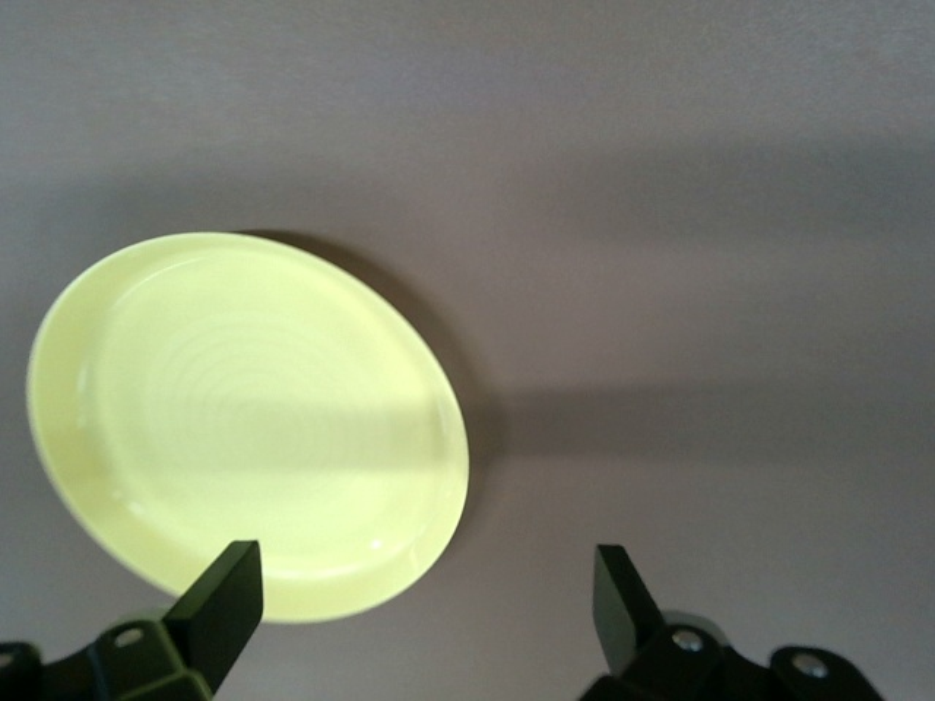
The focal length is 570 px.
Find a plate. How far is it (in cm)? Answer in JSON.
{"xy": [250, 424], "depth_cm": 24.4}
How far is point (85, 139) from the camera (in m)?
0.21
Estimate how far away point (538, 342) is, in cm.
22.1
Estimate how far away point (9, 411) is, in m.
0.26
